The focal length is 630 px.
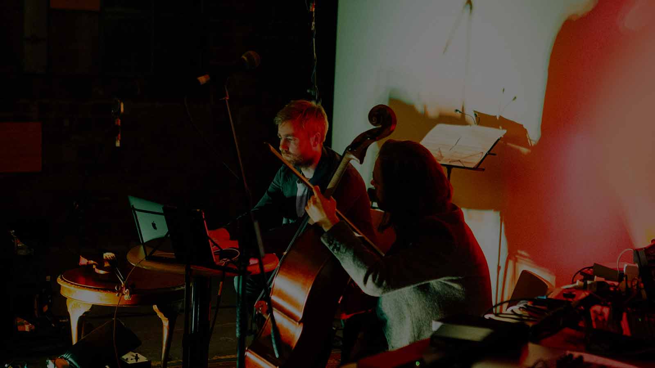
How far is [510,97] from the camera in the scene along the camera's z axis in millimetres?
3510

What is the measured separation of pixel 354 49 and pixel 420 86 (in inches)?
45.0

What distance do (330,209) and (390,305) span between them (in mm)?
391

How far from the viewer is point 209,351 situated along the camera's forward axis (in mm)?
3617

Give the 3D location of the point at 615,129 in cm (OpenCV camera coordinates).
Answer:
(132, -25, 287)

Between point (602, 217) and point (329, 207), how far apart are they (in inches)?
60.2

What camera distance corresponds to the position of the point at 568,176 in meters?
3.13

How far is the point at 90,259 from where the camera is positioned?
3084 millimetres

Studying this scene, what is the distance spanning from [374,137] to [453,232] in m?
0.55

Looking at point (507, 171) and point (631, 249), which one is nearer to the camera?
point (631, 249)

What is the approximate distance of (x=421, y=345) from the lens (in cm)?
147

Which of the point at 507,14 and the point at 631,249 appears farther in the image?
the point at 507,14

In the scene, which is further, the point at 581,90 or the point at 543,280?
the point at 581,90

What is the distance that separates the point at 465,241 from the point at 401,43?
114 inches

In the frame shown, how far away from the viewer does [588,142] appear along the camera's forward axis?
9.91 ft

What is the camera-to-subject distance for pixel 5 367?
2973 millimetres

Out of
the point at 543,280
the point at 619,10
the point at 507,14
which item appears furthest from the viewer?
the point at 507,14

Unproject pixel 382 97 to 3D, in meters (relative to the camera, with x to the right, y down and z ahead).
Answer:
(0.42, -0.67, 4.82)

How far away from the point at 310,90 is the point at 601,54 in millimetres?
2852

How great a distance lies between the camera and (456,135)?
3420mm

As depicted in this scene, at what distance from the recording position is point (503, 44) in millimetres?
3574

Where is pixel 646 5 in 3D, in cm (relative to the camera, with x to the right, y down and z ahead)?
(137, -77, 269)

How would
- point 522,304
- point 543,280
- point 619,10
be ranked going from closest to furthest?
point 522,304, point 543,280, point 619,10
